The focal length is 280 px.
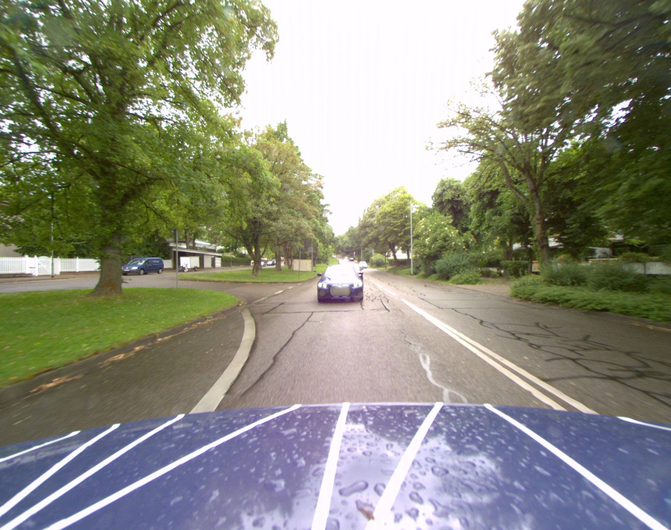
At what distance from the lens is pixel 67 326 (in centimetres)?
678

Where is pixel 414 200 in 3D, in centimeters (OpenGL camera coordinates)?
(1007, 812, -3437)

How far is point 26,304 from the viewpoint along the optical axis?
8989 millimetres

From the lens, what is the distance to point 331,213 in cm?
3569

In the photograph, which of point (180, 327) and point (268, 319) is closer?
point (180, 327)

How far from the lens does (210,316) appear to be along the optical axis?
8.75m

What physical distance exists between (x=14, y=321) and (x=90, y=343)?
2.95 m

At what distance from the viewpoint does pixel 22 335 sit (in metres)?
5.95

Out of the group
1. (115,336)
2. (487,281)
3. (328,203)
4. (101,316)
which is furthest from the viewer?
(328,203)

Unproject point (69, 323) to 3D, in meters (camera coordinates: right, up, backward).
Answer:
(-6.49, -1.43, -7.05)

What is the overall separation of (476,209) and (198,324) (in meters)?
23.0

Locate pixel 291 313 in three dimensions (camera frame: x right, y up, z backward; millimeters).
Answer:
(-1434, -1639, -9322)

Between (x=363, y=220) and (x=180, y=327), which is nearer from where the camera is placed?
(x=180, y=327)

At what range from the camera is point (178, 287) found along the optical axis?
16806 millimetres

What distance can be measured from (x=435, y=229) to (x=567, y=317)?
15184mm

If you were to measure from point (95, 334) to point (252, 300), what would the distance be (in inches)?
279

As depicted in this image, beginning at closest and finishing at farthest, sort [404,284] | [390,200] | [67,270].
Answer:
1. [404,284]
2. [67,270]
3. [390,200]

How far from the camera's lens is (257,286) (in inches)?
752

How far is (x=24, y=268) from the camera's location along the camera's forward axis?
22541 mm

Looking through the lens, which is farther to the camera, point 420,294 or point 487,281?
point 487,281

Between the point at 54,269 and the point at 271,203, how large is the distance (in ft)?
55.6

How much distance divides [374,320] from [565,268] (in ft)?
27.0

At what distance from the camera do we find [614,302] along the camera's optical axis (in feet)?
24.4
